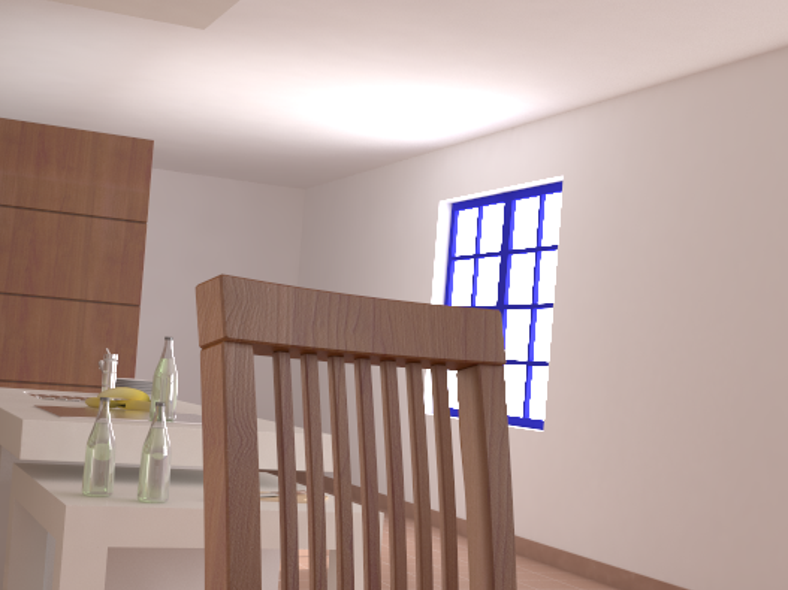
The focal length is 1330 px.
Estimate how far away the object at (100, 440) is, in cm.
309.4
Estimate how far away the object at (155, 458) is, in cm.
305.4
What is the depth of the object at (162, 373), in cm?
366.3
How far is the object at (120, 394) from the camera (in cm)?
421.0
